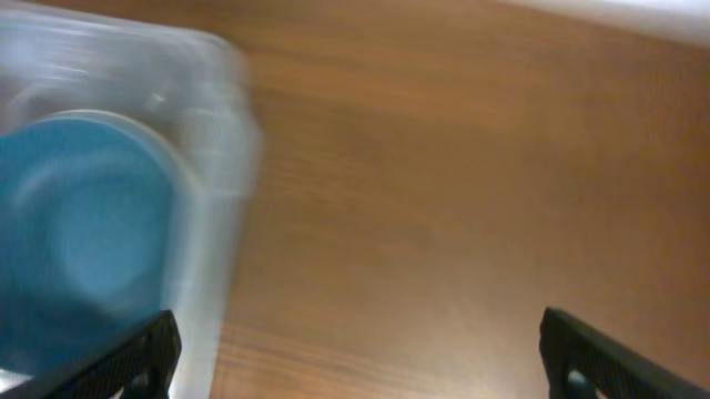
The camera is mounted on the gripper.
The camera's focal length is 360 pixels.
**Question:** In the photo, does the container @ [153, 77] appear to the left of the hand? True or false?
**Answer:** True

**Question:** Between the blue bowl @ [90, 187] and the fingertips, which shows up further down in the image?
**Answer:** The fingertips are further down in the image.

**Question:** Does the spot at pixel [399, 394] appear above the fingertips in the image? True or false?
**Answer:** False.

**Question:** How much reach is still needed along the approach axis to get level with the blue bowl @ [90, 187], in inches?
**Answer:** Still 8.8 in.

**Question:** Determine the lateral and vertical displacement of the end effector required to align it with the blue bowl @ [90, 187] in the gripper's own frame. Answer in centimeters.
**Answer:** The alignment correction needed for the blue bowl @ [90, 187] in the tool frame is 23.8 cm to the left and 5.4 cm down.

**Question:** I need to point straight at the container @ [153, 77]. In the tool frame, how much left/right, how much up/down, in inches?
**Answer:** To line the gripper up with the container @ [153, 77] in its own frame, it should move 8.0 in to the left and 1.3 in up.

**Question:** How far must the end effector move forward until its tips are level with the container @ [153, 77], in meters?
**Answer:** I'd say 0.308 m.

